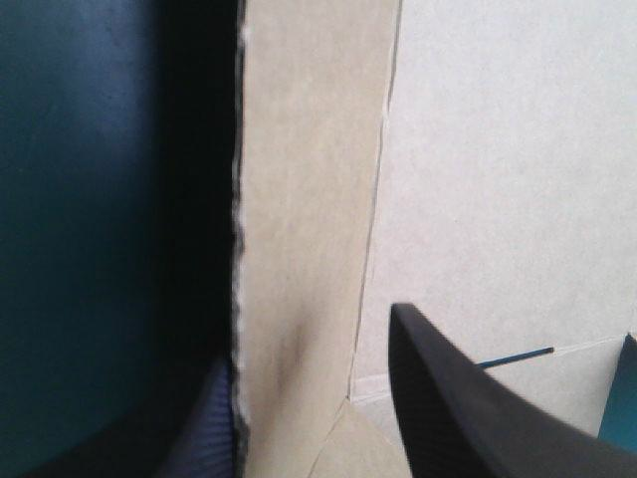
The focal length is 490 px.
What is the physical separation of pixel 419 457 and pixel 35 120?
0.409 feet

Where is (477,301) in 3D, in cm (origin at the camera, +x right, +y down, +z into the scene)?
(7.3, 3.9, 22.3)

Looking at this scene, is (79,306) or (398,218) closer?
(79,306)

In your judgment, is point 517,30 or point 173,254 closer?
point 173,254

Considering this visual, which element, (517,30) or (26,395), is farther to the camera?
(517,30)

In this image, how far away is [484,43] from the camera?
0.620 ft

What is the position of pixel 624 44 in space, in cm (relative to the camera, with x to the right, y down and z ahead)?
(13.8, -7.6, 22.1)

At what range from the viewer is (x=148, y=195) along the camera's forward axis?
150 millimetres

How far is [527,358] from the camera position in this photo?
0.814 ft

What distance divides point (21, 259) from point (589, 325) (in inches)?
10.37

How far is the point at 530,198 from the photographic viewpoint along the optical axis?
221 millimetres

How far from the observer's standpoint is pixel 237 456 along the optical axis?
9.8cm

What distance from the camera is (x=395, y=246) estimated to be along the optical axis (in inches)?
7.72

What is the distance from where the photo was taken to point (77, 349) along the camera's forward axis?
6.01 inches

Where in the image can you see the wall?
[300, 199]

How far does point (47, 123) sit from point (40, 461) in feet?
0.346

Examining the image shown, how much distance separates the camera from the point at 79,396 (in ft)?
0.513

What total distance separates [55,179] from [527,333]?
216mm
